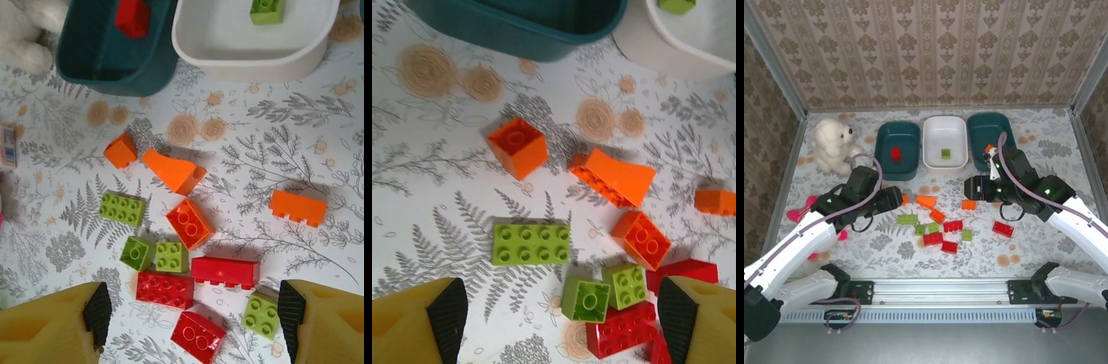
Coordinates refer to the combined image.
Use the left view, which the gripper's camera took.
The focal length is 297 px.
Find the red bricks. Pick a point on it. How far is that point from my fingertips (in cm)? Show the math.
Where the fingertips would meet: at (194, 294), depth ≈ 9.3 cm
Red bricks: at (164, 289), depth ≈ 32.1 cm
Forward = object depth − fingertip depth = 32.1 − 9.3 = 22.8 cm
Right of the fingertips ≈ -3.0 cm
Down from the fingertips ≈ 8.2 cm
Total distance = √(forward² + right² + down²) = √(22.8² + (-3.0)² + 8.2²) = 24.4 cm
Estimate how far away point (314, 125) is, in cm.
30.3
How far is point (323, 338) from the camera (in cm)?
6.6
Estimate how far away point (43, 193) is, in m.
0.46
